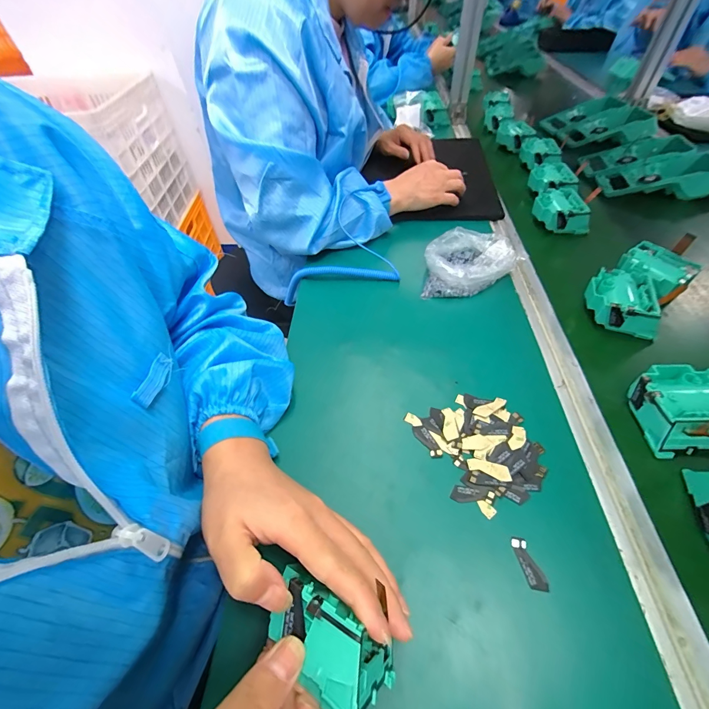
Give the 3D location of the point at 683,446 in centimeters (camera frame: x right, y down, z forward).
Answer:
(29.8, 8.3, 30.4)

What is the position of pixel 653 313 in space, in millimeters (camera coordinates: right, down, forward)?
(338, -46, 379)

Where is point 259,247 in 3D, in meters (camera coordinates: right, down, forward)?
(-0.178, -0.200, 0.630)

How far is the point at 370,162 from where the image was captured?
70.0 cm

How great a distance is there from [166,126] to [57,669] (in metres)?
1.547

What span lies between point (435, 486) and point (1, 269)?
1.019 ft

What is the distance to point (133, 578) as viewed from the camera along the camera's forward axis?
0.172 meters

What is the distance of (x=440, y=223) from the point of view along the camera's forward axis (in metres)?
0.584

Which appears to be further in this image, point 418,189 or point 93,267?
point 418,189

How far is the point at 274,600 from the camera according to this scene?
0.620ft

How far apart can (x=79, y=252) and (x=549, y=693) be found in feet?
1.323

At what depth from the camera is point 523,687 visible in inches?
8.56

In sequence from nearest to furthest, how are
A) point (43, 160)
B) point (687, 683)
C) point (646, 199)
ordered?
point (43, 160)
point (687, 683)
point (646, 199)

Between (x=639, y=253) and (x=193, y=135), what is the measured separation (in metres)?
1.523

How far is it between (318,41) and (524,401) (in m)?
0.499

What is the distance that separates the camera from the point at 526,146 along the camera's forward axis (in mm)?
701

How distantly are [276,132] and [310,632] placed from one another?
0.511 metres

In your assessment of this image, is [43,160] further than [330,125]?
No

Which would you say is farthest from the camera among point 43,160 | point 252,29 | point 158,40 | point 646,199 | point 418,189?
point 158,40

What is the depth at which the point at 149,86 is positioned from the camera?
3.733 feet

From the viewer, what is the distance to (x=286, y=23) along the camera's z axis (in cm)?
39.4

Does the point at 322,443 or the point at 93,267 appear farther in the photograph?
the point at 322,443

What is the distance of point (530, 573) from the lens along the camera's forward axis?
256 mm
